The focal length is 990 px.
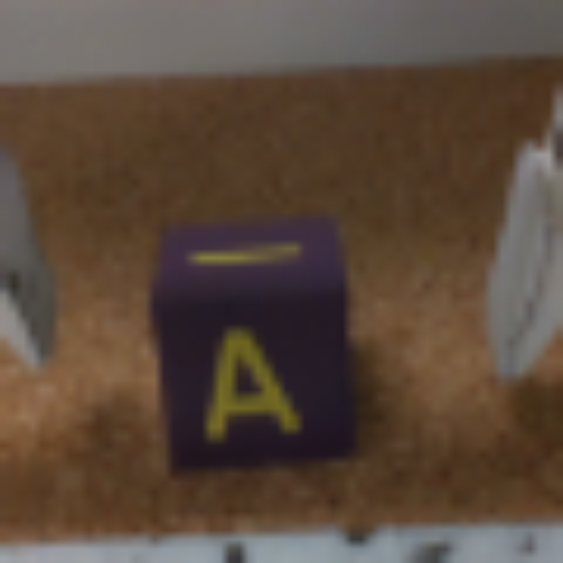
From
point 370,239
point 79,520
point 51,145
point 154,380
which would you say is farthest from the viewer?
point 51,145

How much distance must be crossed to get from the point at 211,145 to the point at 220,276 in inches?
7.02

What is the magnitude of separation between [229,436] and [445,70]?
26.6 cm

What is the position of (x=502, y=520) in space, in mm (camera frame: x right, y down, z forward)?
(37, 40, 163)

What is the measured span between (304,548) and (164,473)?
1.18 inches

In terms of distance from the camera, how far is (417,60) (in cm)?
42.1

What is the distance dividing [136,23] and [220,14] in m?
0.036

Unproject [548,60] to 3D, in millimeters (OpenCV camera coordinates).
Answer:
(109, -90, 407)

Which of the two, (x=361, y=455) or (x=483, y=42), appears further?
(x=483, y=42)

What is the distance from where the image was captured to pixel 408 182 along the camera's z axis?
0.296 metres

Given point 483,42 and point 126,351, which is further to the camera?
point 483,42

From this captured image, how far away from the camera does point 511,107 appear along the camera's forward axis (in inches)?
13.96

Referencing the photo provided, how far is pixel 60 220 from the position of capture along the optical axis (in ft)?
0.948

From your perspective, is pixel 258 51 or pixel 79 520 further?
pixel 258 51

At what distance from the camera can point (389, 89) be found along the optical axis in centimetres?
38.8

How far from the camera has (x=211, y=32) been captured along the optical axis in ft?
1.384

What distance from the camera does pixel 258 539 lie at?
0.164 meters

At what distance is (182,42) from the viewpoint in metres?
0.424

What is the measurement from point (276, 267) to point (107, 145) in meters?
0.192

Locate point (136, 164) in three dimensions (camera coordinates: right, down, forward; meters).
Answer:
(-0.048, -0.039, 0.329)

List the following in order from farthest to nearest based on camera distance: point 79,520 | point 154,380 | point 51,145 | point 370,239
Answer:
point 51,145 → point 370,239 → point 154,380 → point 79,520

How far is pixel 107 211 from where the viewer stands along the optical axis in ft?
0.961

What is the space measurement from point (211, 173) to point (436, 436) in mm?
159
